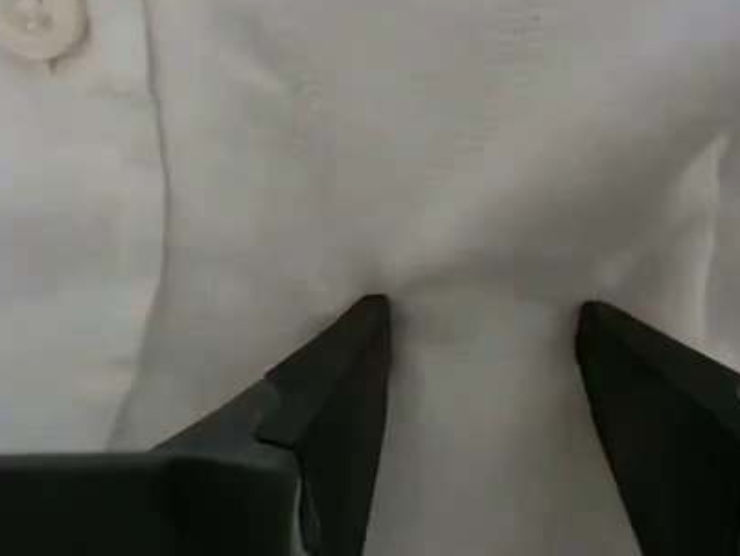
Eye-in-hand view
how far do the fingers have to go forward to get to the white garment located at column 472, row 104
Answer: 0.006 m
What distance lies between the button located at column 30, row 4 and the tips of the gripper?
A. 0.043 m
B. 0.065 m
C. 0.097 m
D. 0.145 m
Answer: C. 0.097 m
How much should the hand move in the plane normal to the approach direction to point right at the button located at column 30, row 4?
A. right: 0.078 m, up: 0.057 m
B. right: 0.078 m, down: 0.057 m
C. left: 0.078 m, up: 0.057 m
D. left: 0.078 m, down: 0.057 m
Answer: C. left: 0.078 m, up: 0.057 m
